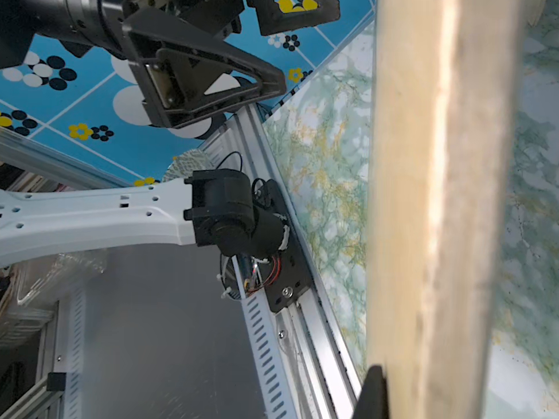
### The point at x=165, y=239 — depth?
0.510 m

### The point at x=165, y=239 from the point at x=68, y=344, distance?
0.445 m

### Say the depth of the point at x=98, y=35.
0.291 m

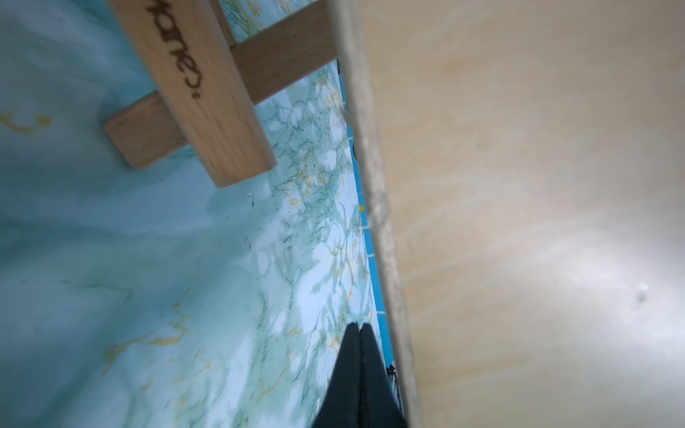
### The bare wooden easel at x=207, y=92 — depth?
0.071 m

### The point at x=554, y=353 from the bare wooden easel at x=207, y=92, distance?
0.116 m

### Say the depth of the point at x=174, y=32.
0.065 m

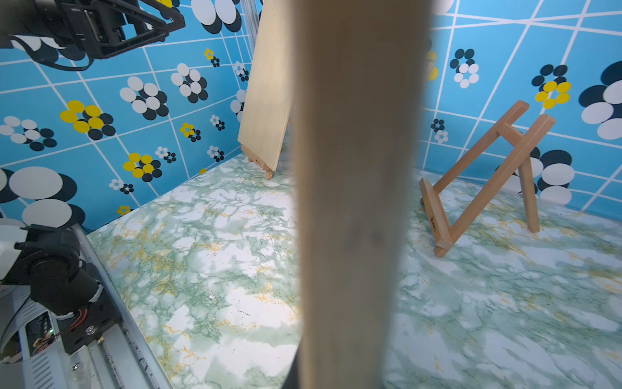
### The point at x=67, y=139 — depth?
0.542 m

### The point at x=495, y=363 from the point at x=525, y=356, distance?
0.048 m

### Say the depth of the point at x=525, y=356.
0.306 m

